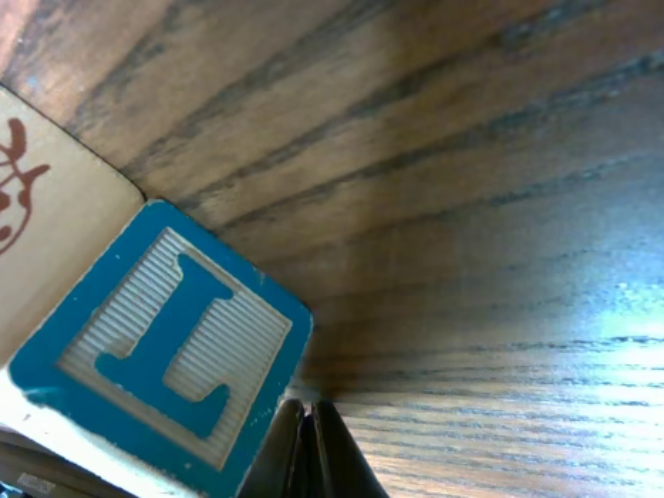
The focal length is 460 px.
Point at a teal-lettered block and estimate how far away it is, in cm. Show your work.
Location: (161, 355)
Edge pixels: (75, 288), (276, 402)
Span in pixels = √((276 - 75)² + (402 - 288)²) = 231 px
Real span ≈ 2.9 cm
Depth = focal length × real span / span in pixels = 460 × 2.9 / 231 = 5.8 cm
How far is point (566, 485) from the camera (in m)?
0.080
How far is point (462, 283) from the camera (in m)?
0.055
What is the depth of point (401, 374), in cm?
7.4
